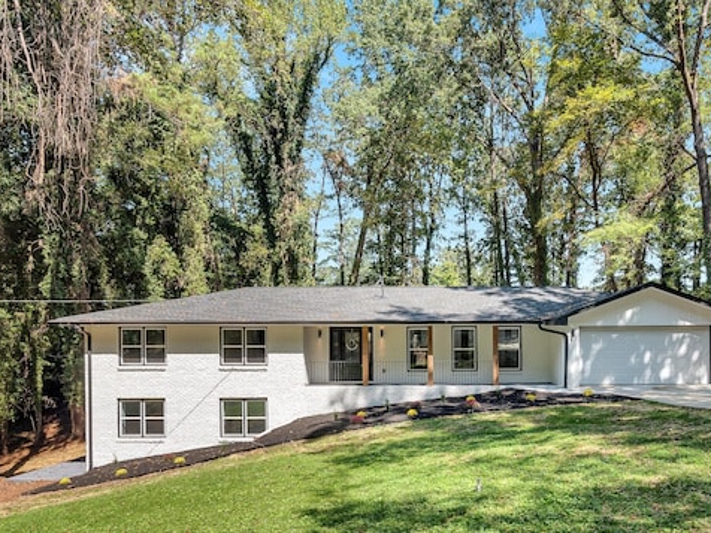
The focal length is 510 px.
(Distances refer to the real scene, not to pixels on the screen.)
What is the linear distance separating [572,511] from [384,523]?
221 cm

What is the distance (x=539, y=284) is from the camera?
24.9m

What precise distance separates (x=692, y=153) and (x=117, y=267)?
2682 centimetres

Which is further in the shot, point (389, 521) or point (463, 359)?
point (463, 359)

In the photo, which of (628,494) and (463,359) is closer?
(628,494)

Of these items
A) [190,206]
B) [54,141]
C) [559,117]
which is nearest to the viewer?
[54,141]

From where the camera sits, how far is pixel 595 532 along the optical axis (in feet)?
16.6

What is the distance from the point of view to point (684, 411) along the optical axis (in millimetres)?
10416

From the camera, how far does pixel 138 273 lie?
24.0 metres

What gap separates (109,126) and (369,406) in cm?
1431

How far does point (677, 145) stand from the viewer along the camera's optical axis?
2177 cm

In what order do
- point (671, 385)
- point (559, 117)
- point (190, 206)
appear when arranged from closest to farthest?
point (671, 385) < point (559, 117) < point (190, 206)

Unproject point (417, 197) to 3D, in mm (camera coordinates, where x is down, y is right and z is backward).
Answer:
(-4123, 3759, -30418)

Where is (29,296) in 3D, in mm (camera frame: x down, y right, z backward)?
(1254, -13631, -22277)

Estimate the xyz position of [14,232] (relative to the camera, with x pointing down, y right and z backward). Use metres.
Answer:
(-1.43, -14.11, -22.09)

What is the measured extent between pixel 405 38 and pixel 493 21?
459cm

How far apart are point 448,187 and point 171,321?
2005 cm

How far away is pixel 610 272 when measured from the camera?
21.0 meters

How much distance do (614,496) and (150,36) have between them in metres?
12.1

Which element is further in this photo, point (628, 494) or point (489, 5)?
point (489, 5)

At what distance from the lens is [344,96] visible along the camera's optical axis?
27.6 m

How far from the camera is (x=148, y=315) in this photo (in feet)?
54.2

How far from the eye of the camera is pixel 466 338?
17.3m
